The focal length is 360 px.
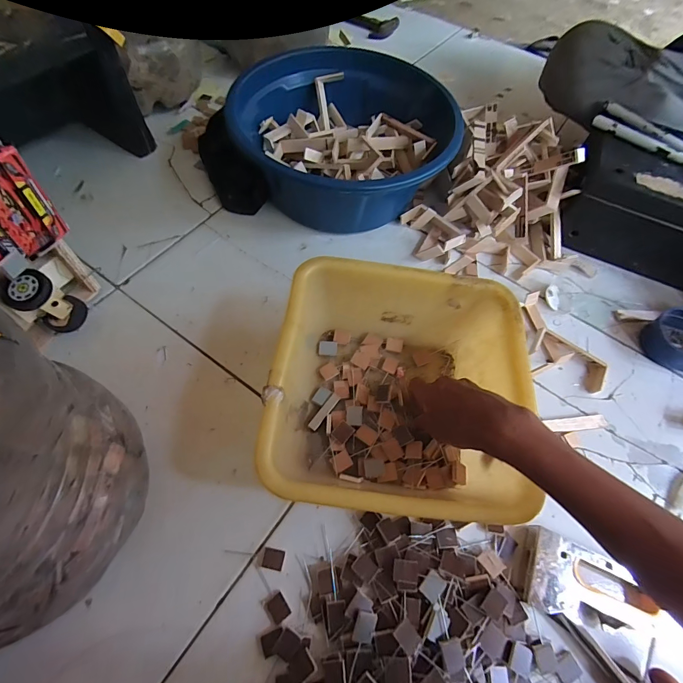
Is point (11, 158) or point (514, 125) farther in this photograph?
point (514, 125)

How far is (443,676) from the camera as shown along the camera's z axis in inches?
13.49

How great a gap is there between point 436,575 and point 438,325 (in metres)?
0.292

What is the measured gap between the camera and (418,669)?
1.138 ft

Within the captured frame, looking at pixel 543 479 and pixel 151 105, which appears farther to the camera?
pixel 151 105

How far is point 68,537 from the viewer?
0.886 ft

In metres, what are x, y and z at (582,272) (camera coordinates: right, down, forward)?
(0.407, -0.116, 0.610)

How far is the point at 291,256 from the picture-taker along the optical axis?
58.6cm

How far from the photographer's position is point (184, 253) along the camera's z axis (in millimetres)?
576

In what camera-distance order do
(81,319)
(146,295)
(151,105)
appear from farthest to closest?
(151,105) → (146,295) → (81,319)

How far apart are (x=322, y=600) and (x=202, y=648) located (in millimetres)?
124

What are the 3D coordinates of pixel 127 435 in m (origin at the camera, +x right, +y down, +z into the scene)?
(-0.204, 0.090, 0.346)

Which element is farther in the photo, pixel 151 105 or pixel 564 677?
pixel 151 105

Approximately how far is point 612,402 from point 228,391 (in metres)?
0.533

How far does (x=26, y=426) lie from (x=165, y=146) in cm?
64.6

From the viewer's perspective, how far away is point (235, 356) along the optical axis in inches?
19.69

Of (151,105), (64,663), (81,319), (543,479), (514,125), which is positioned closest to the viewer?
(543,479)

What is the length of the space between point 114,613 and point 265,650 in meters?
0.155

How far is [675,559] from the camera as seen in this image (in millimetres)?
240

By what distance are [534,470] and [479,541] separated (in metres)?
0.174

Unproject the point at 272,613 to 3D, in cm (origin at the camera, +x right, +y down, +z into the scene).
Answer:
(-7.1, 27.7, 36.7)

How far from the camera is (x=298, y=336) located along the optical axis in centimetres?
40.0

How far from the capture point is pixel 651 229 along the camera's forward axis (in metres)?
0.555
